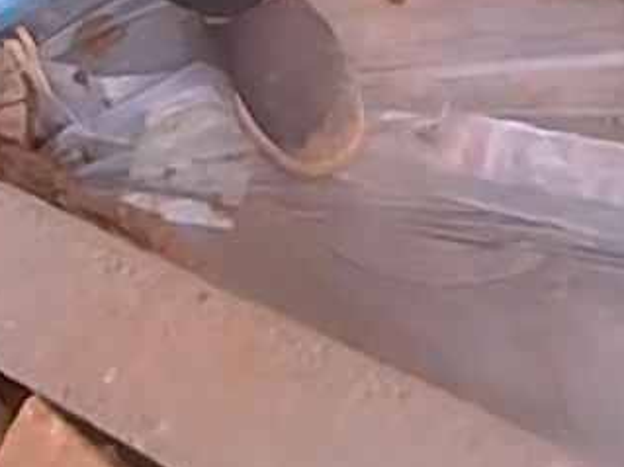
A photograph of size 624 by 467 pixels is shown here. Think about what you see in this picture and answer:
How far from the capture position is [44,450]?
0.76 metres

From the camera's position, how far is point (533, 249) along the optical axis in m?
0.84

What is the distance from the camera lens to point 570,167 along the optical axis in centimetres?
88.3

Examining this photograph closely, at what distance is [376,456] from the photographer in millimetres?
683

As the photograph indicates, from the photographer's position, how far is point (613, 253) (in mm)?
843

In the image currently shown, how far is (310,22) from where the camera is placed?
94.5 centimetres

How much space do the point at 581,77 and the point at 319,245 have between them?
28.5 cm

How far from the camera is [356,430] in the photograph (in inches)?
27.25

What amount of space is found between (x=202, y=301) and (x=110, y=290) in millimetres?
71

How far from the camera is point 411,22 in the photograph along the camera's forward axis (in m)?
0.99

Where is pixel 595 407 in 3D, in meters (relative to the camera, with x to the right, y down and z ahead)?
(0.190, 0.116, 0.751)

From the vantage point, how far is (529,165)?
2.924 feet

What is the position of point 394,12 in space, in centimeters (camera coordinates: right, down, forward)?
(7.3, -19.4, 99.1)

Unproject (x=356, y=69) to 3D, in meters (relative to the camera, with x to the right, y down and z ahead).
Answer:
(0.038, -0.137, 0.944)
